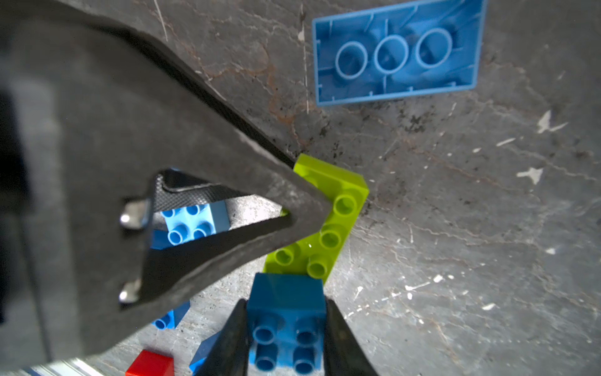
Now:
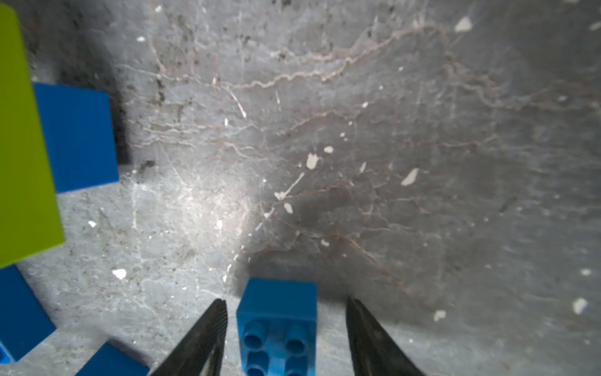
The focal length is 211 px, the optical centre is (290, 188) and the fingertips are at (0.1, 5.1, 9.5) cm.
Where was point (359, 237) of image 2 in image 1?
[443, 325]
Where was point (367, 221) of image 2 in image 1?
[453, 320]
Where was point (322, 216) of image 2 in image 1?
[428, 307]
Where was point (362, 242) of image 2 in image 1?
[443, 328]
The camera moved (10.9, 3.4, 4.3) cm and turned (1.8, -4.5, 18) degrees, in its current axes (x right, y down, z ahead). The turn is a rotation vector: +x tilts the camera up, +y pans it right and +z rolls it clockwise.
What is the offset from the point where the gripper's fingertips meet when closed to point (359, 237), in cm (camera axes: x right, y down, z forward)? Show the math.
Match in image 1: (443, 325)
Lens distortion: small
Corrected for the turn = (443, 325) rotated by (-1.8, 4.5, -18) degrees = (513, 283)
Disparity in x = 513 − 359 = 154 px
Pixels from centre = 513 − 290 = 223 px
Depth = (focal length × move right − pixels from centre × move ahead) ÷ disparity = (211 × 10.9 − 223 × 4.3) ÷ 154 = (2299.9 − 958.9) ÷ 154 = 1341 ÷ 154 = 8.7 cm
Right of the camera = (x − centre x) × depth ÷ focal length = (359 − 290) × 8.7 ÷ 211 = 2.8 cm
Down from the camera = (y − centre y) × depth ÷ focal length = (237 − 188) × 8.7 ÷ 211 = 2.0 cm
From the fingertips = (right, down, depth) − fingertips = (2.8, 2.0, 8.7) − (0.1, 5.1, 9.5) = (2.7, -3.1, -0.8) cm
If I closed now, would that point be between the fingertips? no
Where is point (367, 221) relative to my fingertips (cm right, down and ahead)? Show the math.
Match in image 1: (453, 320)
Lens distortion: small
Corrected for the turn = (453, 320) rotated by (-1.8, 4.5, -18) degrees = (522, 274)
Disparity in x = 522 − 367 = 155 px
Pixels from centre = 522 − 290 = 232 px
Depth = (focal length × move right − pixels from centre × move ahead) ÷ disparity = (211 × 10.9 − 232 × 4.3) ÷ 155 = (2299.9 − 997.6) ÷ 155 = 1302.3 ÷ 155 = 8.4 cm
Right of the camera = (x − centre x) × depth ÷ focal length = (367 − 290) × 8.4 ÷ 211 = 3.1 cm
Down from the camera = (y − centre y) × depth ÷ focal length = (221 − 188) × 8.4 ÷ 211 = 1.3 cm
From the fingertips = (right, down, depth) − fingertips = (3.1, 1.3, 8.4) − (0.1, 5.1, 9.5) = (3.0, -3.8, -1.1) cm
If I closed now, would that point be between the fingertips? no
